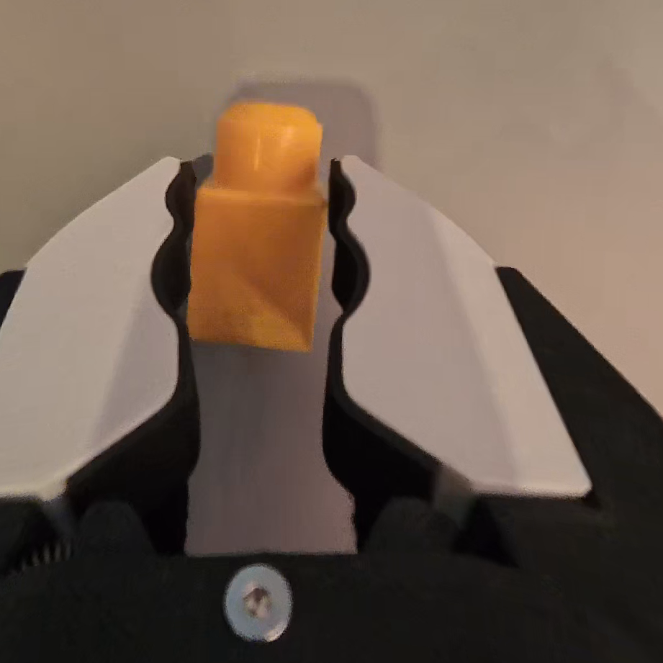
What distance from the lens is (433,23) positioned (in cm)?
17.9

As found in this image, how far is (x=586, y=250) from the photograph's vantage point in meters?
0.191

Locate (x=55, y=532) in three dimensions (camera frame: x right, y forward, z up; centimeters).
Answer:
(-3.1, 6.8, -2.1)

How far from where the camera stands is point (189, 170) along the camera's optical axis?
125mm

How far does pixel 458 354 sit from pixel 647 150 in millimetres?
150

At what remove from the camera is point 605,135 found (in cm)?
18.9

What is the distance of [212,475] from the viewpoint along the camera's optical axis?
18.2cm

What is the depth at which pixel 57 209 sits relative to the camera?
0.551ft

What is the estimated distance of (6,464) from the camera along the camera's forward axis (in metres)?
0.067

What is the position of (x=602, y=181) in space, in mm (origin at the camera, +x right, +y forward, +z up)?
(86, 190, 51)

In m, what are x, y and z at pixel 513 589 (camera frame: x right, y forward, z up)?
(0.015, 0.060, -0.021)

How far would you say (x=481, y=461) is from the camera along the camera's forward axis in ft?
0.240

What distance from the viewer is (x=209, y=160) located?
0.570ft
